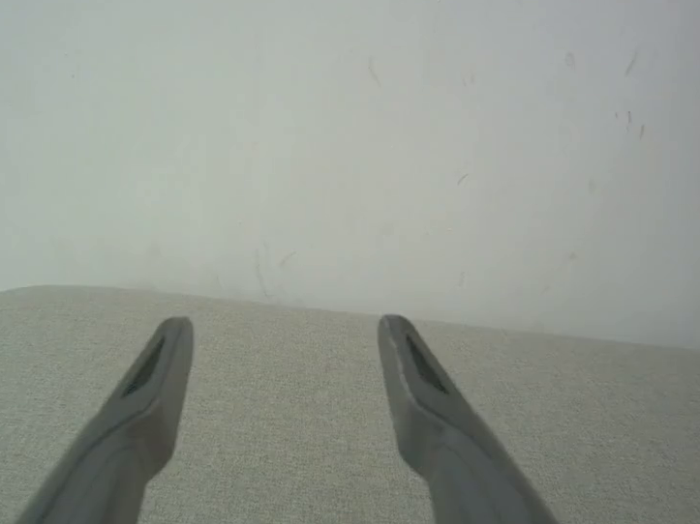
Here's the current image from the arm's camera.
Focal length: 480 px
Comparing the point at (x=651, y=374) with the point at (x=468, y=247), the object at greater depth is the point at (x=468, y=247).
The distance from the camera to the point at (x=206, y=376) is 14.3 inches.
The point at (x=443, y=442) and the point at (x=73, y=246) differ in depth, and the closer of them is the point at (x=443, y=442).
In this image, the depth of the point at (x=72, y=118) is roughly 21.5 inches.
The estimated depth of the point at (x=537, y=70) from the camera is 20.7 inches.
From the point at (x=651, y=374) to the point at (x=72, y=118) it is 26.2 inches.
